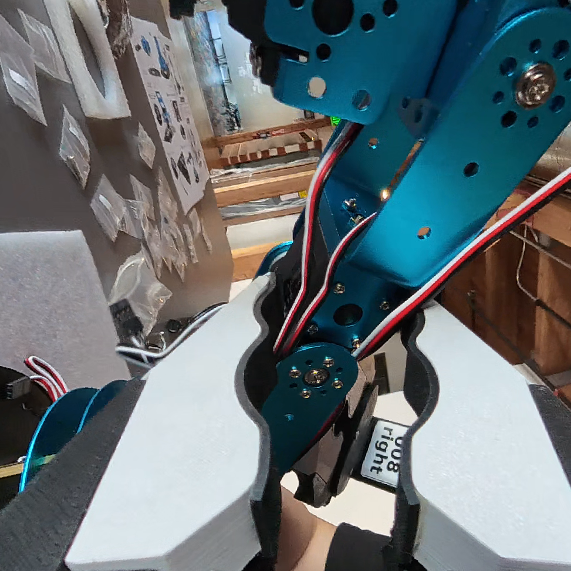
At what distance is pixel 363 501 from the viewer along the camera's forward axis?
285.3cm

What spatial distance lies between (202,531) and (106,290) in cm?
38.7

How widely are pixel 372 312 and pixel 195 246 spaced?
72.5 cm

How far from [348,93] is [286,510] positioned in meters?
0.397

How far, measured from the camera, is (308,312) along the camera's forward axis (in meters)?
0.125

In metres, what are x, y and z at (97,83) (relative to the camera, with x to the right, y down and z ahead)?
(-0.189, -0.206, 0.544)

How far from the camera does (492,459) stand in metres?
0.071

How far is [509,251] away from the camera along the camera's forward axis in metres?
4.489

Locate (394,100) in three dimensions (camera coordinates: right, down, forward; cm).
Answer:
(2.4, -4.0, 10.5)

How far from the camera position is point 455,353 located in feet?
0.317

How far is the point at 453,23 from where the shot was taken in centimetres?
9.7

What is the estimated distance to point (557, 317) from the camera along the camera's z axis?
10.239 ft

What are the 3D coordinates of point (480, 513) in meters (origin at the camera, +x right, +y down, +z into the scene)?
(0.028, 0.033, 0.063)

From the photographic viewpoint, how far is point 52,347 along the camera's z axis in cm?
31.1

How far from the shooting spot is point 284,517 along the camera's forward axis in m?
0.413
